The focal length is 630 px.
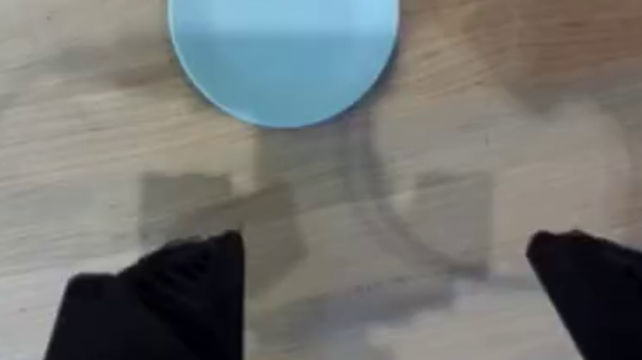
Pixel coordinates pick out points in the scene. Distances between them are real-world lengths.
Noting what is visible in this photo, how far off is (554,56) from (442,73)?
0.06 metres

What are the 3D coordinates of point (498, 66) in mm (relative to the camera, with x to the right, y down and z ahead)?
(92, -59, 348)

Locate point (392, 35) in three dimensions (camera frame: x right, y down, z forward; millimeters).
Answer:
(35, -72, 326)

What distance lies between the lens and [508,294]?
0.36m

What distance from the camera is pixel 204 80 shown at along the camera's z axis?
12.31 inches

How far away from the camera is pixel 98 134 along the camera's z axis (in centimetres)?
31.3

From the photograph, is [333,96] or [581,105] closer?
[333,96]

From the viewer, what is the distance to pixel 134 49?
0.31 m

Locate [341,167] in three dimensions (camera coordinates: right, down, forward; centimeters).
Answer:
(1.0, -0.6, 33.8)

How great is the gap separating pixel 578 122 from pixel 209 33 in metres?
0.20

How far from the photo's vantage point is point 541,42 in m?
0.35

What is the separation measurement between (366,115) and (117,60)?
0.429ft

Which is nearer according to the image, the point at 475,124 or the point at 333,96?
the point at 333,96

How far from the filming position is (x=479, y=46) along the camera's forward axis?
1.130 ft

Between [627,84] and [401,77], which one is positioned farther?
[627,84]

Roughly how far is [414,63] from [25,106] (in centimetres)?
20.1

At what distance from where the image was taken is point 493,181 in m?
0.35

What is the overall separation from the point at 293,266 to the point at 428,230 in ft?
0.25

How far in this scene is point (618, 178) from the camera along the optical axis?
1.202 ft

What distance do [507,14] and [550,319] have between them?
16.8 centimetres

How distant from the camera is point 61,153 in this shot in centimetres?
31.1
